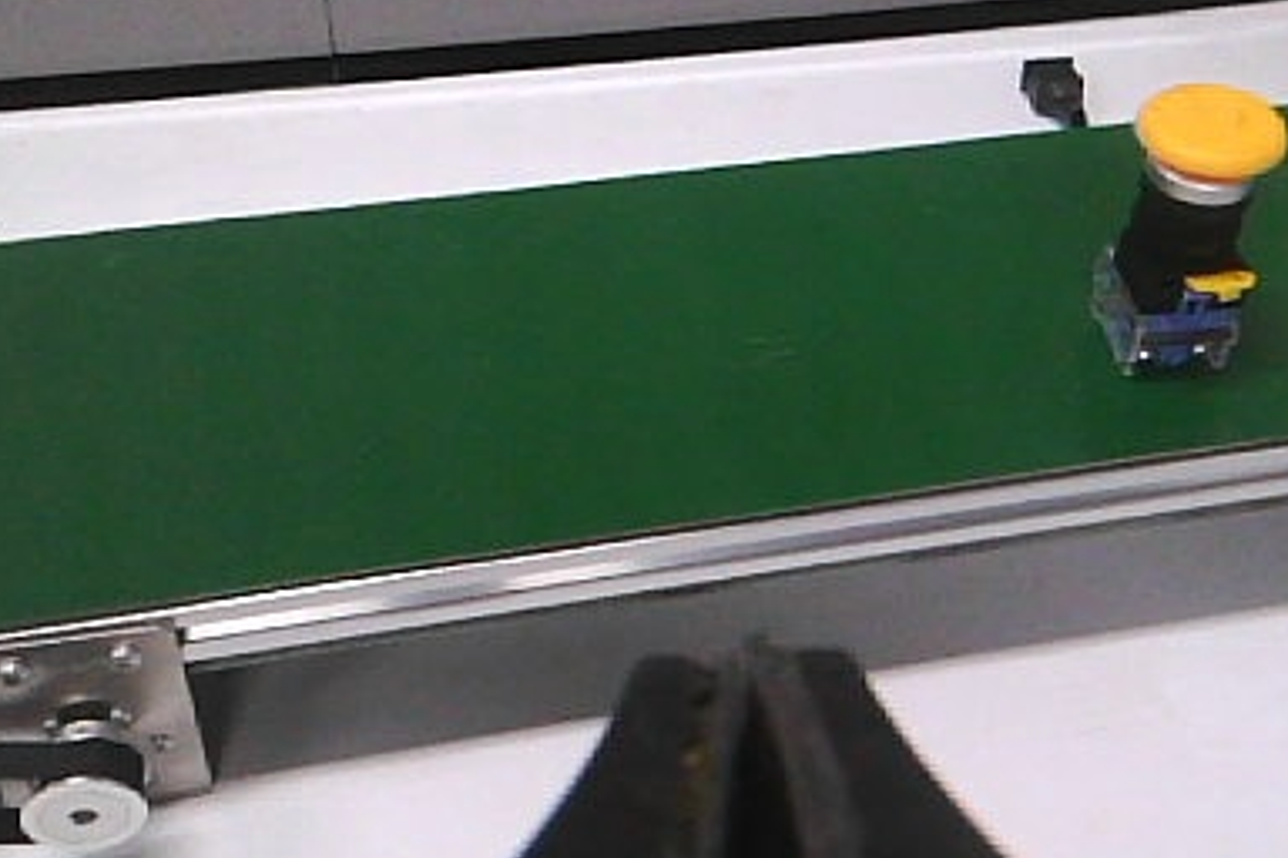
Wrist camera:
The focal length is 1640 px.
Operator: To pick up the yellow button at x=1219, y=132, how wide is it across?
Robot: About 3.6 centimetres.
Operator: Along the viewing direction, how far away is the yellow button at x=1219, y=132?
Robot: About 41.8 centimetres.
